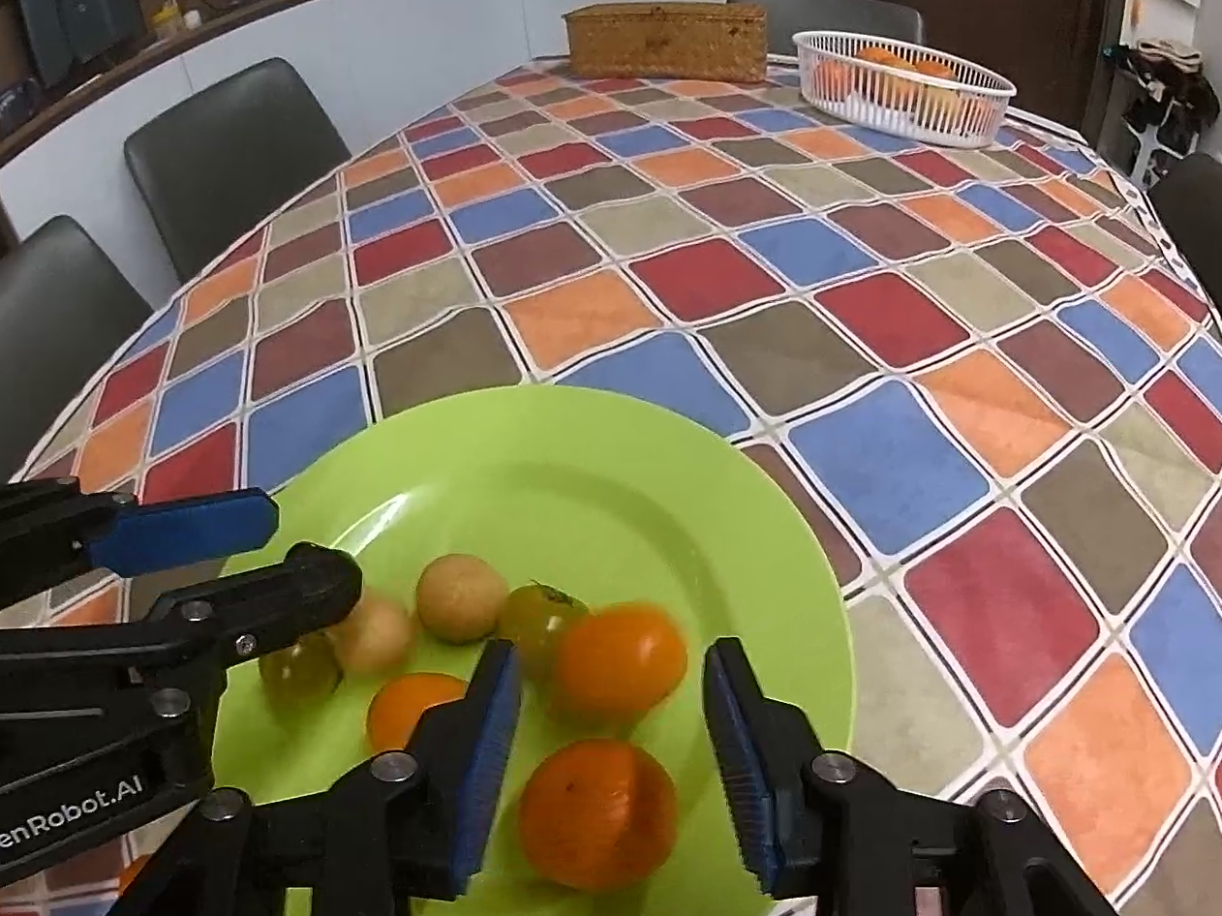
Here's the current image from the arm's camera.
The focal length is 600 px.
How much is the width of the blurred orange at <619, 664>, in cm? approx. 3.8 cm
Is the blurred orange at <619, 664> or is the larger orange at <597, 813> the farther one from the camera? the blurred orange
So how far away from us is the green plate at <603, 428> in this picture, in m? approx. 0.221 m
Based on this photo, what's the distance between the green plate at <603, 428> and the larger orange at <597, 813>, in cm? approx. 13.9 cm
